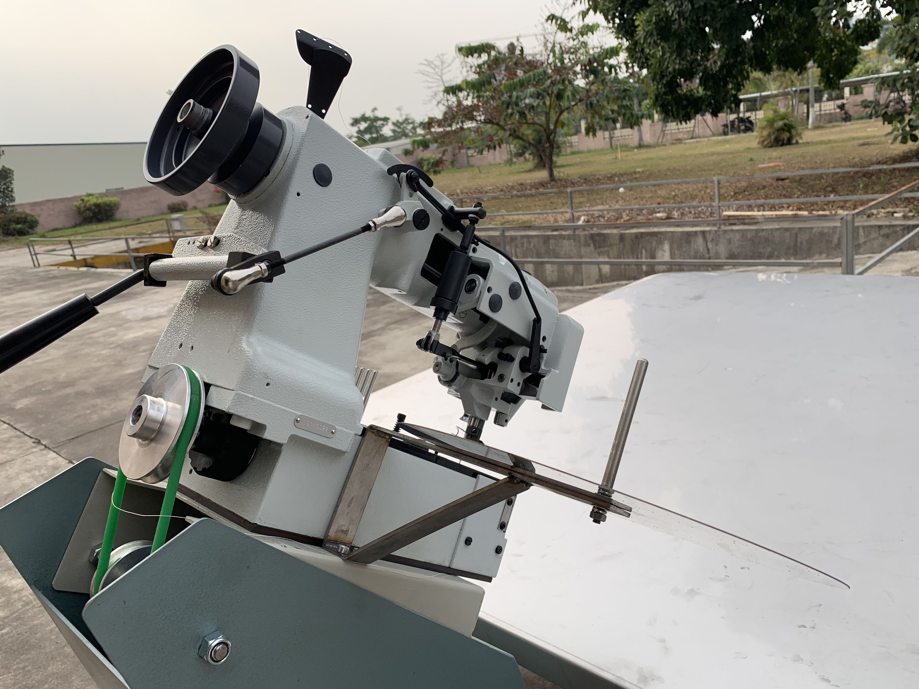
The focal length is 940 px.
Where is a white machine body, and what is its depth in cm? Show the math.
Pixel: (320, 342)
Endpoints: (279, 114), (452, 569)
Size in the image = √((452 − 279)² + (569 − 114)²) = 487 px
Actual size ≈ 51.3 cm
Distance = focal length × actual size / size in the image = 940 × 51.3 / 487 = 99.0 cm
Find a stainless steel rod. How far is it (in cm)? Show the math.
Pixel: (624, 425)
Endpoints: (606, 489), (643, 359)
Size in the image = √((643 − 606)² + (489 − 359)²) = 135 px
Actual size ≈ 15.9 cm
Distance = focal length × actual size / size in the image = 940 × 15.9 / 135 = 110.7 cm
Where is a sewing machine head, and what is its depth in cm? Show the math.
Pixel: (329, 289)
Endpoints: (156, 127), (557, 410)
Size in the image = √((557 − 156)² + (410 − 127)²) = 491 px
Actual size ≈ 51.7 cm
Distance = focal length × actual size / size in the image = 940 × 51.7 / 491 = 99.0 cm
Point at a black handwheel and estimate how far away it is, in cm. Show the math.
Pixel: (213, 129)
Endpoints: (178, 194), (250, 60)
Size in the image = √((250 − 178)² + (194 − 60)²) = 152 px
Actual size ≈ 15.2 cm
Distance = focal length × actual size / size in the image = 940 × 15.2 / 152 = 94.0 cm
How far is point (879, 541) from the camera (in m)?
1.430
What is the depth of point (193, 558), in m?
0.805
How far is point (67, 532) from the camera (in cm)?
103.0
